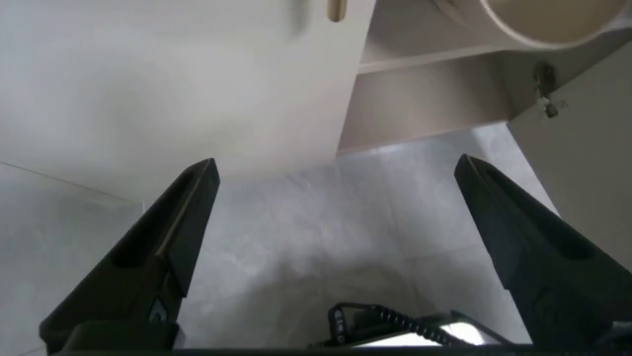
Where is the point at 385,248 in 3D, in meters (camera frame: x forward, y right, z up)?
(0.725, 0.160, -0.149)

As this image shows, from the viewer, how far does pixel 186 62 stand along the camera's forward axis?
244 mm

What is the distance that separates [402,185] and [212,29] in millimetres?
614

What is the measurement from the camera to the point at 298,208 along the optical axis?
728mm

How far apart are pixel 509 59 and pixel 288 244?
57.5 centimetres

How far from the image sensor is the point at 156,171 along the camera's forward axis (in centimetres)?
47.4

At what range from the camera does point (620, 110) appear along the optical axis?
428 millimetres

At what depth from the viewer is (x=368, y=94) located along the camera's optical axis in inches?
24.27

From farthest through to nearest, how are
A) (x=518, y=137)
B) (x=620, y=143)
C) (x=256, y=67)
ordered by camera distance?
(x=518, y=137)
(x=620, y=143)
(x=256, y=67)

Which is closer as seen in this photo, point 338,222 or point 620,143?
point 620,143

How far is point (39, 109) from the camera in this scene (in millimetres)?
259

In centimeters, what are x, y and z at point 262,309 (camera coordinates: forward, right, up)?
(68.7, -11.2, -27.0)

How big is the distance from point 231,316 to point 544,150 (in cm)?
68.8

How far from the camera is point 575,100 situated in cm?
48.4

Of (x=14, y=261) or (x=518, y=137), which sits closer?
(x=14, y=261)

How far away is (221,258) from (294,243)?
0.162 metres

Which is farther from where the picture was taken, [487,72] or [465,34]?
[487,72]

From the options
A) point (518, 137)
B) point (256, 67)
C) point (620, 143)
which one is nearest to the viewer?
point (256, 67)

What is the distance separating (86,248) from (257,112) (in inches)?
14.24

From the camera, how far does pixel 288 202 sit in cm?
72.8

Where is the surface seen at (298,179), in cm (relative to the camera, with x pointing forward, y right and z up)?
(73.9, -3.6, 0.7)

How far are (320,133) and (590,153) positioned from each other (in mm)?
417

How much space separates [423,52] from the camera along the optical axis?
1.155ft
